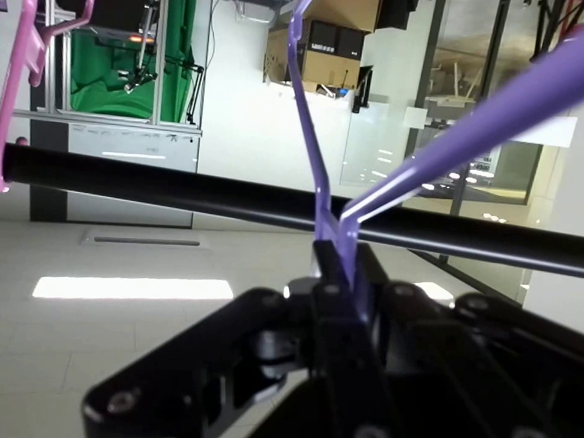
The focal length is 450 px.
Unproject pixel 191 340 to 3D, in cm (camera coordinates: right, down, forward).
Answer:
(-2.3, 2.8, 10.1)

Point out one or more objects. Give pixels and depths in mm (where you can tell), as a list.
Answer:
- blue coat hanger (503, 121)
- black rail (145, 185): 237 mm
- pink hanger (11, 91)

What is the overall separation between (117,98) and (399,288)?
4172mm

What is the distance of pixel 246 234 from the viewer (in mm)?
4619

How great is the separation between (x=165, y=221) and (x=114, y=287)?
1.484m

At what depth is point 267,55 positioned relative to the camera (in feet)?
13.611

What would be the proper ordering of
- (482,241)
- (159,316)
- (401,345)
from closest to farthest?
(401,345) → (482,241) → (159,316)

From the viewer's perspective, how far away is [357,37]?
3.746 metres

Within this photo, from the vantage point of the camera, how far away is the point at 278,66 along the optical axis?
399.0 cm

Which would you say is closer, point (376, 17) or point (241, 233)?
point (376, 17)

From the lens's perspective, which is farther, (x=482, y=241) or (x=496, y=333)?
(x=482, y=241)

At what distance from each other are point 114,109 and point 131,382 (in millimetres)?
4167

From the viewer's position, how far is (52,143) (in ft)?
12.650

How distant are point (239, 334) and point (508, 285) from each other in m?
4.120

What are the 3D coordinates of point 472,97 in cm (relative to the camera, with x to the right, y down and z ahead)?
(171.0, -115.4, 437.6)

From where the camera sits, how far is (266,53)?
414.7 cm

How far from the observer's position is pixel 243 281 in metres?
3.455

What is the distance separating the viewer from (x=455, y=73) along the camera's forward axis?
14.707 feet
